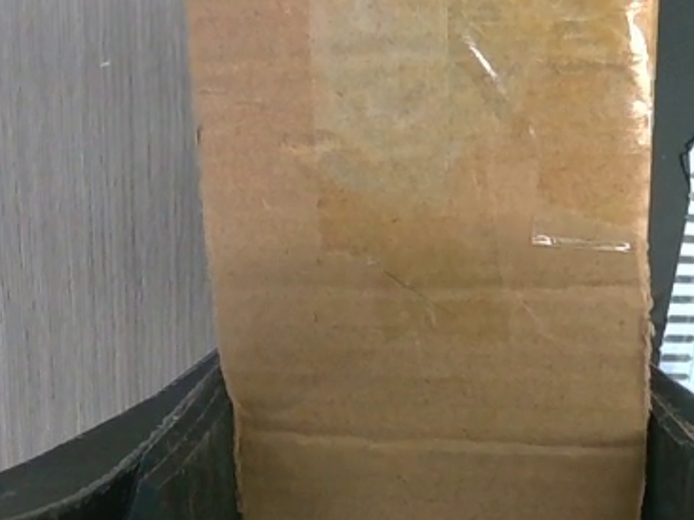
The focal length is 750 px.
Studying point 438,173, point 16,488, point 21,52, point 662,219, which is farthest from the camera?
point 662,219

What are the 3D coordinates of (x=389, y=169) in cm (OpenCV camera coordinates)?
(0.6, -1.2, 10.1)

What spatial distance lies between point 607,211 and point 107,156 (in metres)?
0.289

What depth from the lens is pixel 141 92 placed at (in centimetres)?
33.9

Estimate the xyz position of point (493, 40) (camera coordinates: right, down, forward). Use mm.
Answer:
(19, -28, 94)

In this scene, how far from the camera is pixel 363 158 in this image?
0.333 feet

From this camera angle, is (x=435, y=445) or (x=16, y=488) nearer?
(x=16, y=488)

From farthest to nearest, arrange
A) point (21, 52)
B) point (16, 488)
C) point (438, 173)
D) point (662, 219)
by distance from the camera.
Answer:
point (662, 219) > point (21, 52) > point (438, 173) > point (16, 488)

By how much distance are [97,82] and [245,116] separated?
10.09 inches

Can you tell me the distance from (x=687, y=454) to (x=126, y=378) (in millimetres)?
324

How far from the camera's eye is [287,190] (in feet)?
0.345

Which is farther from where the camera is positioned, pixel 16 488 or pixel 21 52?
pixel 21 52

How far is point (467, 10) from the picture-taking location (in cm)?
9.4

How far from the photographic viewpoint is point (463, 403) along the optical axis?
105 millimetres

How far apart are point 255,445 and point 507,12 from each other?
2.84 inches

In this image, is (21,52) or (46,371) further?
(46,371)

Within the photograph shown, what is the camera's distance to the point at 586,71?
0.301 ft

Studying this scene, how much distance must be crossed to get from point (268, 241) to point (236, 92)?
21 millimetres

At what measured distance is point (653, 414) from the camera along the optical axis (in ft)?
0.321

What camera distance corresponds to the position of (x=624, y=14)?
0.089 meters

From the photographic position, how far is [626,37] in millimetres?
90

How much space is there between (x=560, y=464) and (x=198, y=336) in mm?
283

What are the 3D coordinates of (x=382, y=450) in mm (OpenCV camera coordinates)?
(5, 28, 110)
